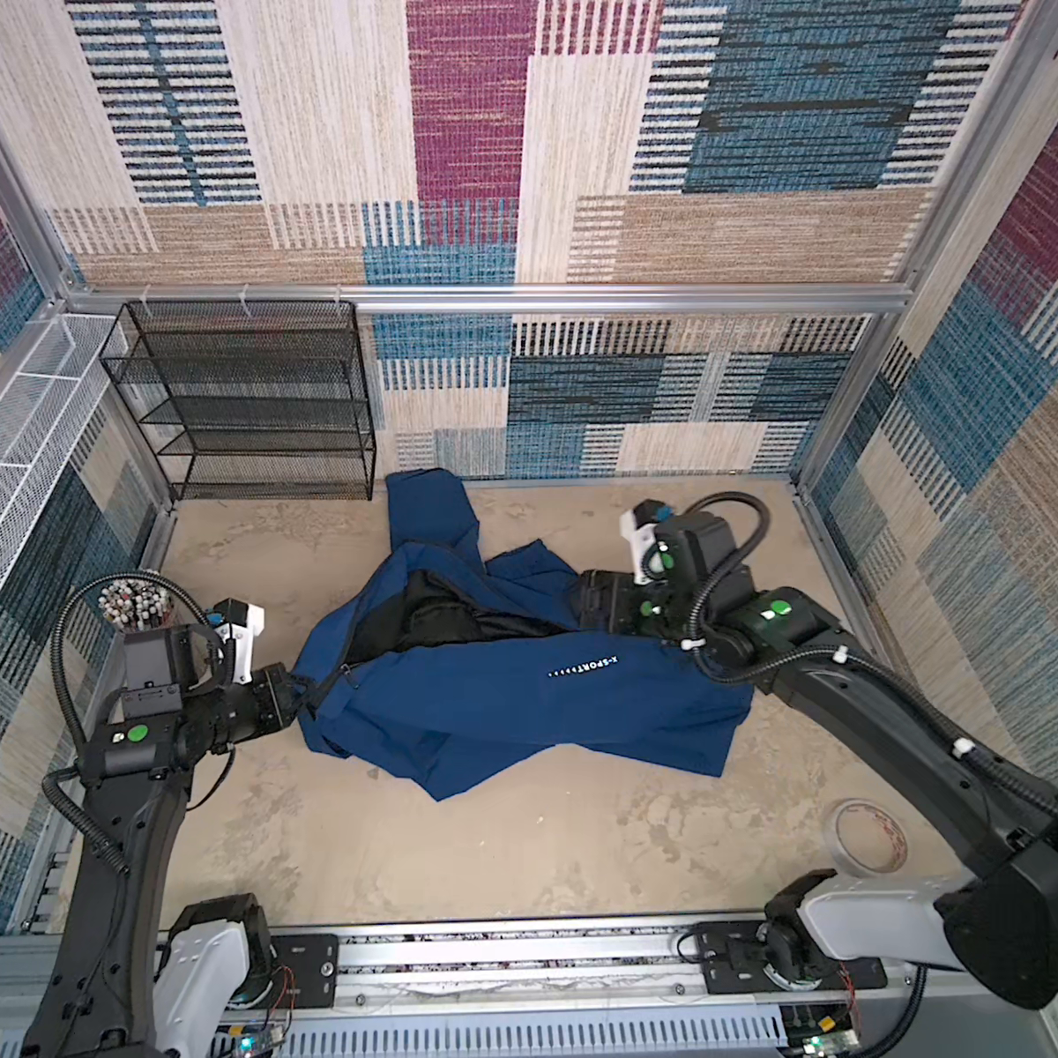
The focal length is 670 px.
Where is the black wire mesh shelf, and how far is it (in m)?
(235, 399), 1.119 m
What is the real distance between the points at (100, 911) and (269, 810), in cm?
43.7
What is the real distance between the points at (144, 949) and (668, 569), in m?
0.506
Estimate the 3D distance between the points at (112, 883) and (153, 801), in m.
0.061
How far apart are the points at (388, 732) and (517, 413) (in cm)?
58.2
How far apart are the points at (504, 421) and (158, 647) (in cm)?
74.1
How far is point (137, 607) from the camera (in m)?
0.846
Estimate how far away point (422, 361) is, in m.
1.070
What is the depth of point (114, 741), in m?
0.534
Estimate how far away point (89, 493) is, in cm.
102.8
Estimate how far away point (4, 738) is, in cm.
82.9
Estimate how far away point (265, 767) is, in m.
0.902
